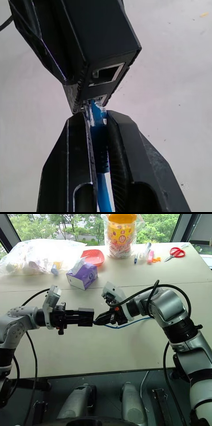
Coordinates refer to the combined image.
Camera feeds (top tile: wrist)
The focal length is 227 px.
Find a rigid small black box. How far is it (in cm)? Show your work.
Pixel: (85, 28)
Endpoints: (65, 41), (132, 31)
Size in the image = sqrt((132 - 65)^2 + (41 - 31)^2) = 68 px
True size ≈ 2.2 cm
Distance = focal length * true size / size in the image = 227 * 2.2 / 68 = 7.3 cm
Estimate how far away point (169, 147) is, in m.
0.187
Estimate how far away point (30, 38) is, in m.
0.084
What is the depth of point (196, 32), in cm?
22.5
